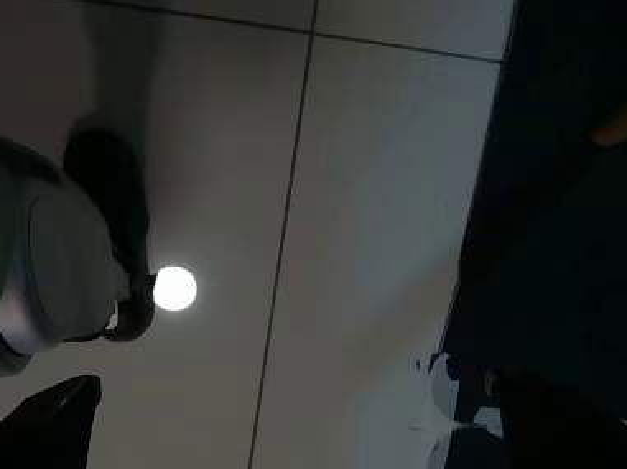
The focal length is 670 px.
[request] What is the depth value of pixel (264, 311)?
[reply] Roughly 60.7 centimetres.
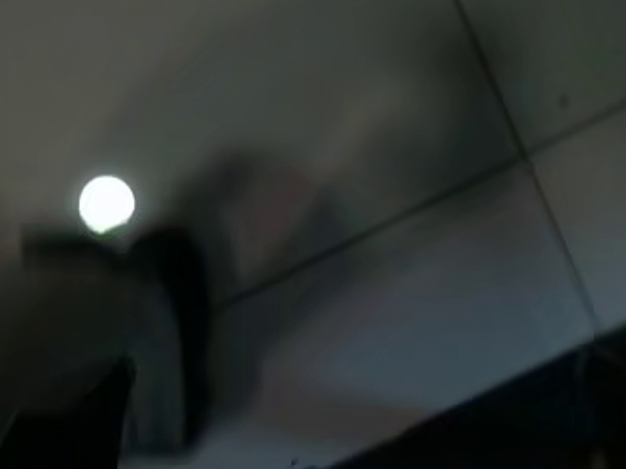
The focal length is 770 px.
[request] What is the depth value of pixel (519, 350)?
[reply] Roughly 63.5 centimetres.
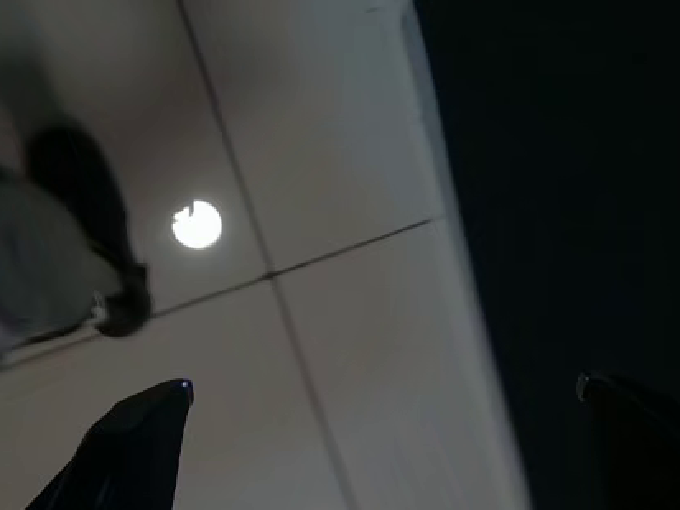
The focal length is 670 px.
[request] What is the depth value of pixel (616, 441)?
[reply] Roughly 9.5 centimetres.
